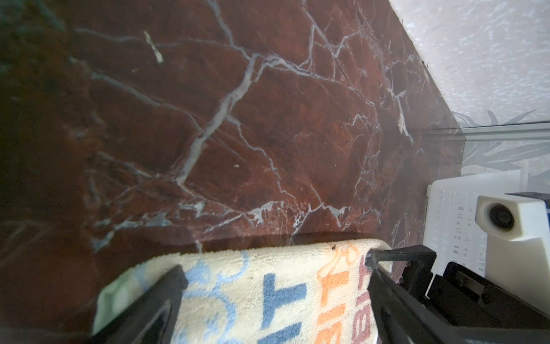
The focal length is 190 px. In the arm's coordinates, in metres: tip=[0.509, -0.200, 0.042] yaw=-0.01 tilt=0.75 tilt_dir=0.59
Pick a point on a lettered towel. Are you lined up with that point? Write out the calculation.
Lettered towel: pixel (291, 294)
Going straight down, the gripper lands at: (244, 260)
Gap right in the image ≈ 0.036 m
Gap up in the image ≈ -0.036 m
Image right, in the arm's axes = (cos(yaw), sin(yaw)) = (cos(-0.01), sin(-0.01)) = (1.000, -0.010)
Image up, in the arm's axes = (-sin(yaw), cos(yaw)) = (0.010, 1.000)
Move = gap right × image right + gap up × image up = 0.036 × (1.000, -0.010) + (-0.036) × (0.010, 1.000) = (0.036, -0.036) m
New position = tip + move = (0.509, -0.200) + (0.036, -0.036) = (0.545, -0.236) m
Length of the move = √(0.036² + (-0.036)²) = 0.051 m
Lined up (within 0.02 m)? 0.051 ≥ 0.02, so no
